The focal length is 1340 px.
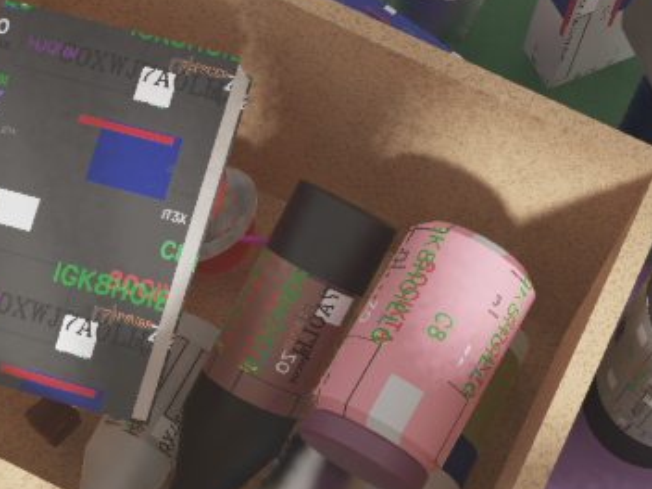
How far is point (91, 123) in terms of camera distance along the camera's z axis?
67.5 centimetres

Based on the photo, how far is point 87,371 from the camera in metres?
0.651

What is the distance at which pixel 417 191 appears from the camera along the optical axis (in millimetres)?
800

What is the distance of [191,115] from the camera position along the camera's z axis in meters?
0.668

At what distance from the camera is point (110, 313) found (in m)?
0.655

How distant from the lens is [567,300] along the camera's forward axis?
2.703 feet
